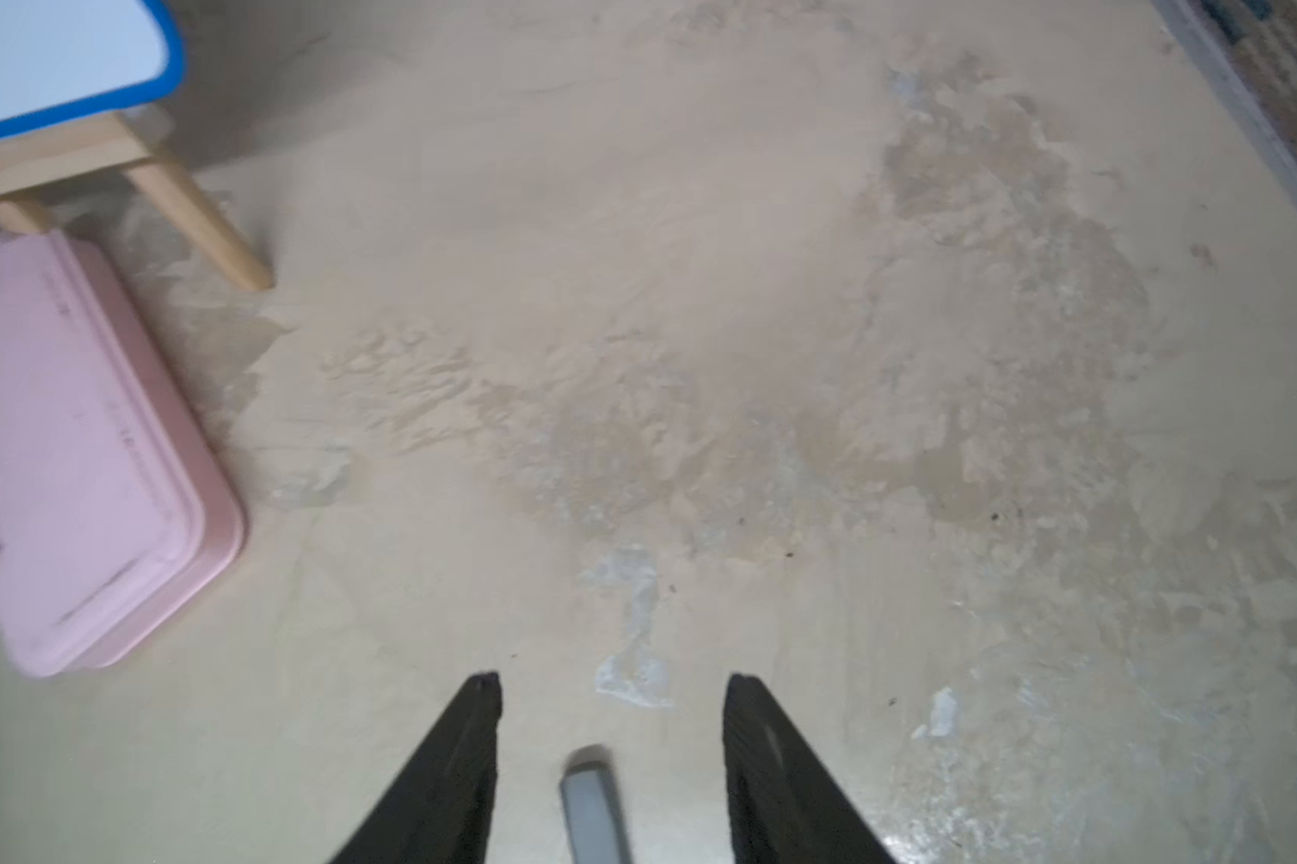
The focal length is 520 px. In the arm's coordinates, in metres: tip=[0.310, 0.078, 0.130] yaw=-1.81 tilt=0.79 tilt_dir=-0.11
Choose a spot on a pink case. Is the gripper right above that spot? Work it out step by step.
Pink case: at (94, 501)
Spot straight below the gripper: (650, 651)
Gap right in the image ≈ -0.234 m
Gap up in the image ≈ 0.053 m
Image right, in the arm's axes = (cos(yaw), sin(yaw)) = (cos(-1.81), sin(-1.81)) = (-0.237, -0.972)
Image up, in the arm's axes = (-sin(yaw), cos(yaw)) = (0.972, -0.237)
Move = gap right · image right + gap up · image up = -0.234 · (-0.237, -0.972) + 0.053 · (0.972, -0.237) = (0.107, 0.215) m
Target = tip + move = (0.310, 0.078) + (0.107, 0.215) = (0.417, 0.293) m
Length of the move = √(0.107² + 0.215²) = 0.240 m
Lined up (within 0.02 m)? 0.240 ≥ 0.02, so no
